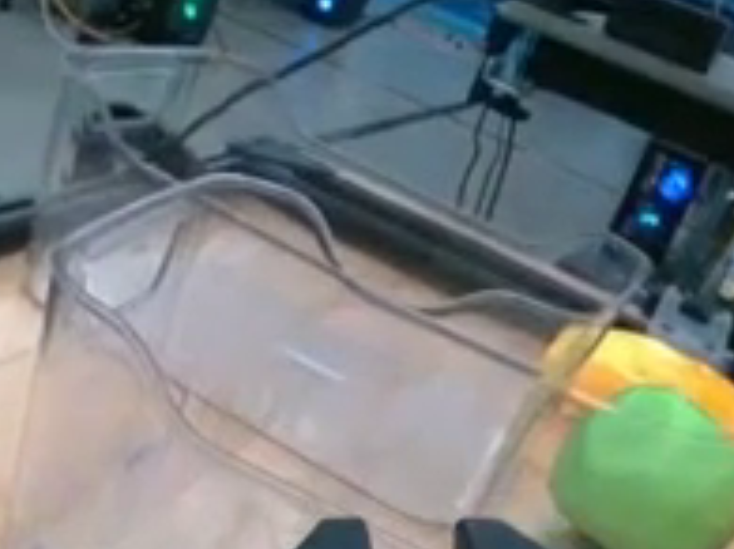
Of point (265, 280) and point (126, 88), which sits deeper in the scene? Point (126, 88).
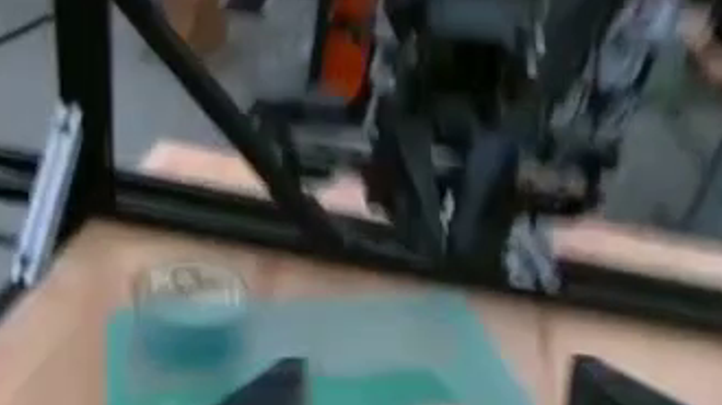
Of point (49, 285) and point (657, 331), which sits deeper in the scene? Point (657, 331).
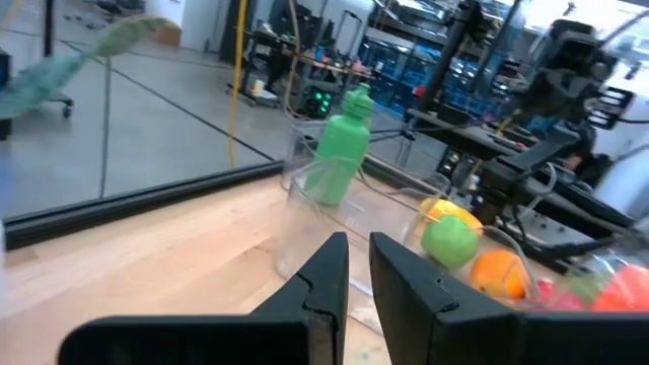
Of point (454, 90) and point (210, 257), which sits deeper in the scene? Point (454, 90).
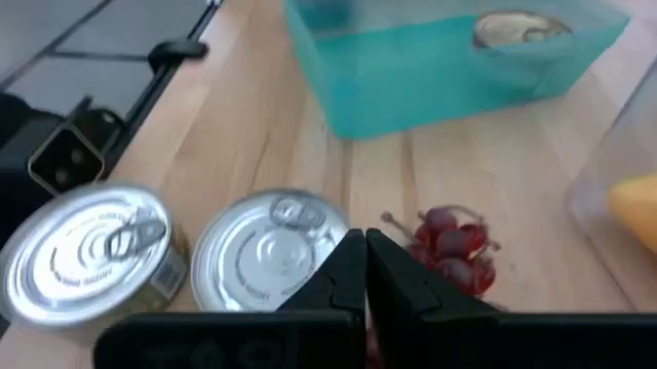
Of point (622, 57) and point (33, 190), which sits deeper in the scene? Point (622, 57).
